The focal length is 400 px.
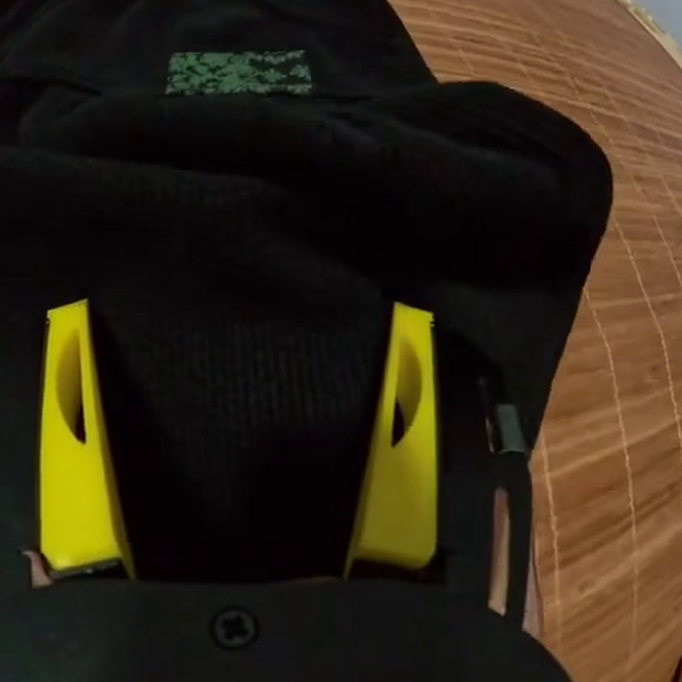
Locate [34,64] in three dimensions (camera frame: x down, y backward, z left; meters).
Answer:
(-0.182, -0.171, 0.188)

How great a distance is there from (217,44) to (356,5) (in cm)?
12.0

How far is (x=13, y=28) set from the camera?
182mm

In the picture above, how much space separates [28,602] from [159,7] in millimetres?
339

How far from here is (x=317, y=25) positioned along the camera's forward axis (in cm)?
23.5

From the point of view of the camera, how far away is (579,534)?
0.188 metres

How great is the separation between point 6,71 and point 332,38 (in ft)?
0.735

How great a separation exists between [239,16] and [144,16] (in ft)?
0.226

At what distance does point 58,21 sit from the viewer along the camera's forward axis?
0.615ft

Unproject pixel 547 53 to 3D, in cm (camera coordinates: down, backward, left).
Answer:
(-28.7, -33.8, -23.4)

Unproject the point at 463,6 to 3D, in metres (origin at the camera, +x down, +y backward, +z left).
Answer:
(-0.336, -0.331, -0.147)

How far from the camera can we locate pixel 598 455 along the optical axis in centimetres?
20.4

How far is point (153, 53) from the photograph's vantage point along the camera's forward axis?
0.656 ft

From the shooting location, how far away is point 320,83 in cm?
21.7

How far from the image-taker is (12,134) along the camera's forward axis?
0.523 feet

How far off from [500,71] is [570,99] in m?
0.079

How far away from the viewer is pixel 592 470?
20.0cm
